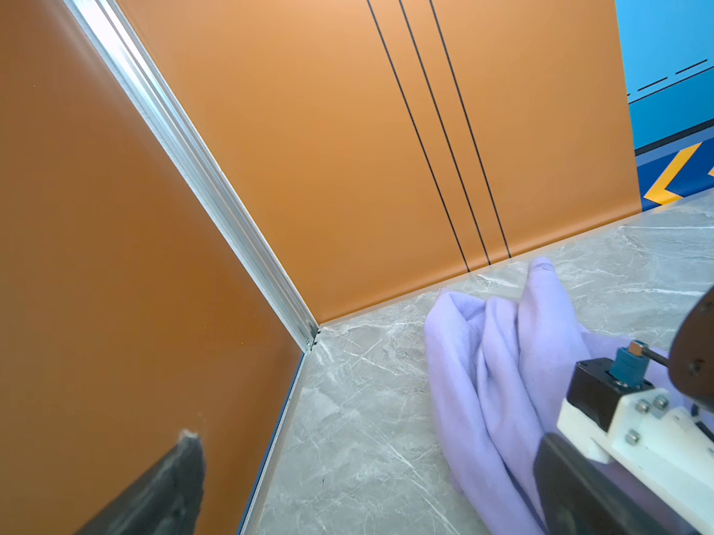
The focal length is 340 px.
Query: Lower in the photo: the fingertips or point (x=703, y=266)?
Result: the fingertips
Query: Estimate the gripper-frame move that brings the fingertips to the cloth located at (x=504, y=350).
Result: right: 12.2 cm, down: 12.1 cm, forward: 18.0 cm
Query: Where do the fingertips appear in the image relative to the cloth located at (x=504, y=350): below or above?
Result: below
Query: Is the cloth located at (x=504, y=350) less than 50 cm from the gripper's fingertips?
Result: yes
